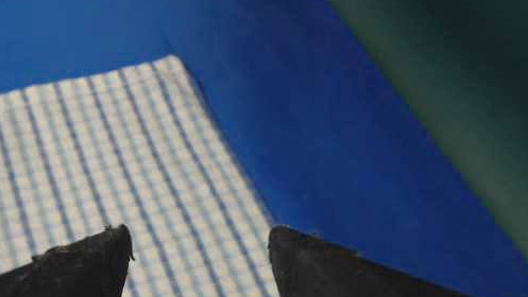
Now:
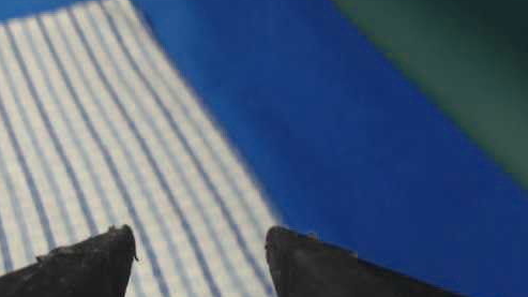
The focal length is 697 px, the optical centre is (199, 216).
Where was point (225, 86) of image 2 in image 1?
[276, 181]
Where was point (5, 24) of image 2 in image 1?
[55, 82]
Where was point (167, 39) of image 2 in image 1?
[219, 117]
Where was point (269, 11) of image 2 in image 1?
[322, 93]
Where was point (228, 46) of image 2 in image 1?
[280, 132]
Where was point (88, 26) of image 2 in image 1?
[139, 93]
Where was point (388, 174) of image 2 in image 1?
hidden
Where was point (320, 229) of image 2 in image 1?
out of view
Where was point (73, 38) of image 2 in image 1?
[123, 106]
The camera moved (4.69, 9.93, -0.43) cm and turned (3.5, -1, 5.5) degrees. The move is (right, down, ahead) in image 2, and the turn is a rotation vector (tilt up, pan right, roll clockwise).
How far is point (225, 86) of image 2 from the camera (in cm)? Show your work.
Same point in image 1: (276, 181)
Lens distortion: small
With the camera's turn undone = (276, 181) rotated by (-3.5, 1, -5.5) degrees = (287, 216)
Parallax in y = 216 − 86 = 130 px
Pixels from centre = 216 − 216 = 0 px
Depth = (focal length × move down − pixels from centre × move ahead) ÷ parallax = (697 × 9.93 − 0 × (-0.43)) ÷ 130 = (6921.21 − 0) ÷ 130 = 6921.21 ÷ 130 = 53.2 cm
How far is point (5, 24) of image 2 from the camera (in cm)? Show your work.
Same point in image 1: (55, 82)
Lens distortion: small
With the camera's turn undone = (55, 82) rotated by (-3.5, 1, -5.5) degrees = (59, 140)
Parallax in y = 140 − 24 = 116 px
Pixels from centre = 140 − 216 = -76 px
Depth = (focal length × move down − pixels from centre × move ahead) ÷ parallax = (697 × 9.93 − (-76) × (-0.43)) ÷ 116 = (6921.21 − 32.68) ÷ 116 = 6888.53 ÷ 116 = 59.4 cm
